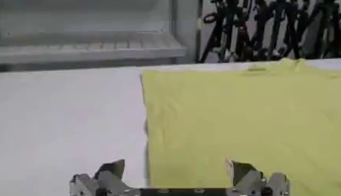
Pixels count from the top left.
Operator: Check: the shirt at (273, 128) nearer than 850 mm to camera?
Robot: Yep.
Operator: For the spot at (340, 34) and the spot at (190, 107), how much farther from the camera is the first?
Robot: 890 mm.
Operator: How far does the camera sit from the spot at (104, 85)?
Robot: 509 mm.
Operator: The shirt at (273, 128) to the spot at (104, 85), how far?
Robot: 326 mm.
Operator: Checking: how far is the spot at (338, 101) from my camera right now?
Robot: 463 mm.
